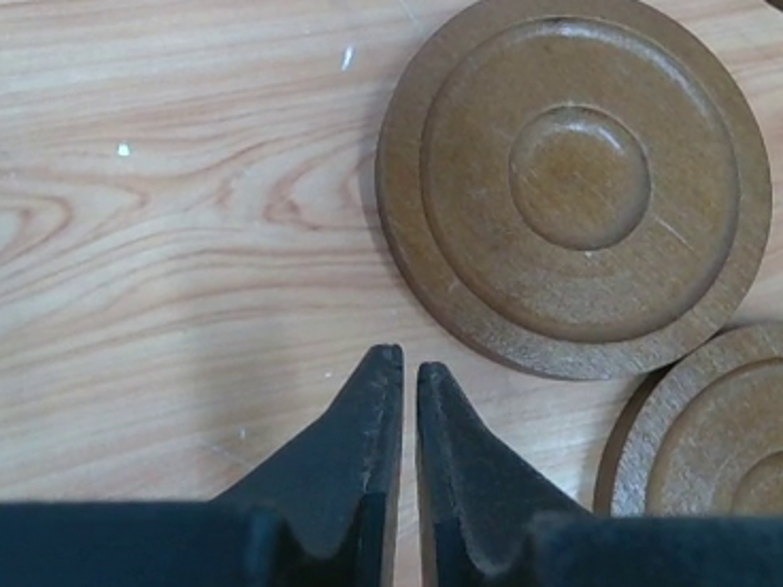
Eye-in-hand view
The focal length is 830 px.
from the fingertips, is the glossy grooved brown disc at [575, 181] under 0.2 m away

Yes.

